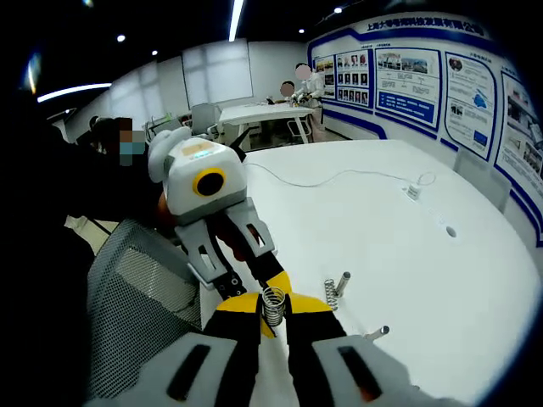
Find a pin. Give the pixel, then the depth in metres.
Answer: (344, 284), 0.218 m
